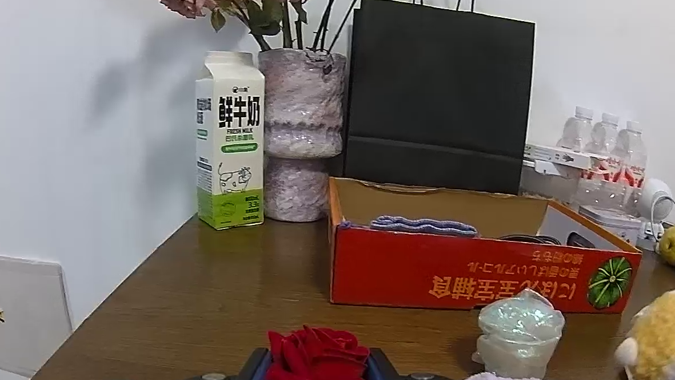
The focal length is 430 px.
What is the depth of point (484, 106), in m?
0.537
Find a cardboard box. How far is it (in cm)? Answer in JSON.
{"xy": [376, 268], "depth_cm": 36.2}
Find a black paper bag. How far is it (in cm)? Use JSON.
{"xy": [440, 82], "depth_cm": 53.6}
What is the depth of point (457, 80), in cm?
53.2
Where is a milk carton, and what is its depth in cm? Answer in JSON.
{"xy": [230, 84], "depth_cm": 50.0}
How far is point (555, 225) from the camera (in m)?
0.540
